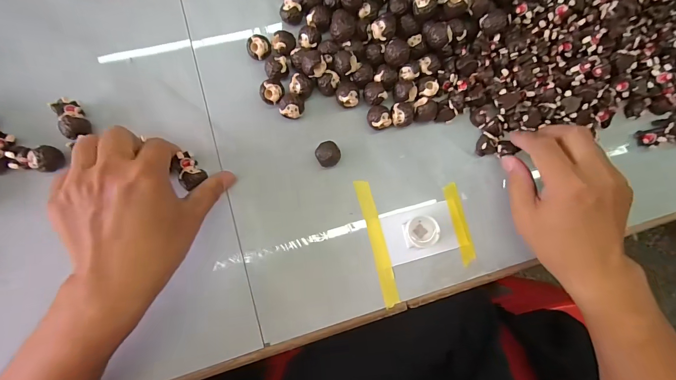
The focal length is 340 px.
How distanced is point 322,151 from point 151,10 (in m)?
0.247

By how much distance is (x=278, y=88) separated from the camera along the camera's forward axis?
34.6cm

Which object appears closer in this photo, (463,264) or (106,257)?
(106,257)

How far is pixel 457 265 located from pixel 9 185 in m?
0.443

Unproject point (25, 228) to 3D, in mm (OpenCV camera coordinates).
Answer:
(-310, 38, 337)

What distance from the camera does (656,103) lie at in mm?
389

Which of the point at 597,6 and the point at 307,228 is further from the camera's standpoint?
the point at 597,6

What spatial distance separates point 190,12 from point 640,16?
1.711 feet

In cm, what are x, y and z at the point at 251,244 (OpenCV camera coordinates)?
(-8.5, 5.4, 33.6)

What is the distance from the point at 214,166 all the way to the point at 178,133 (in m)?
0.051

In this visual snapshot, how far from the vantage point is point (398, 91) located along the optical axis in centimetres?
35.9

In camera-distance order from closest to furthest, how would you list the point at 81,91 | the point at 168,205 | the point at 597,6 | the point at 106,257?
the point at 106,257
the point at 168,205
the point at 81,91
the point at 597,6

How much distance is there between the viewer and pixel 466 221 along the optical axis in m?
0.357

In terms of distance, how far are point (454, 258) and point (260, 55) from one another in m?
0.291

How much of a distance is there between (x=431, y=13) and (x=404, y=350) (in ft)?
1.315

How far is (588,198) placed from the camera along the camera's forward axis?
10.77 inches

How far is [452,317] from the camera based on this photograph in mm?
445

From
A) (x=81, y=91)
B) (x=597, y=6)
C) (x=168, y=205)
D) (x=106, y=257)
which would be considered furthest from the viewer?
(x=597, y=6)

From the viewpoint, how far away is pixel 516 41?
0.367 meters

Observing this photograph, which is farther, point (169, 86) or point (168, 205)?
point (169, 86)

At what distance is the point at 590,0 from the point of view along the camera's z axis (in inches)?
15.30

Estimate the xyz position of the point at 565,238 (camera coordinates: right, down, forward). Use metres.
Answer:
(0.193, 0.041, 0.288)

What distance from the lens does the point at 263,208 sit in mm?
347
